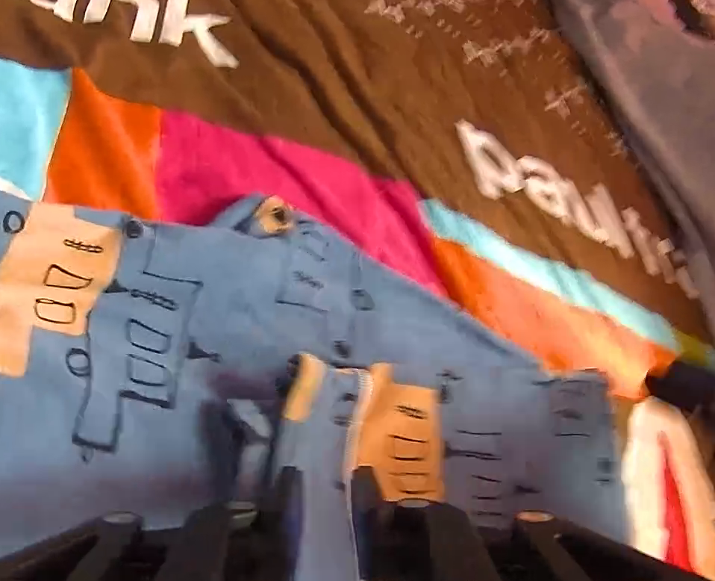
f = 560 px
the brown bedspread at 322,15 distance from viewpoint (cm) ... 37.4
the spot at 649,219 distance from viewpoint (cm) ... 48.9
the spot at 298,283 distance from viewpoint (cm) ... 22.5
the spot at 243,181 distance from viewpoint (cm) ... 26.1
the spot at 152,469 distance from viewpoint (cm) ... 16.1
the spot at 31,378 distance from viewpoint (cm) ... 15.0
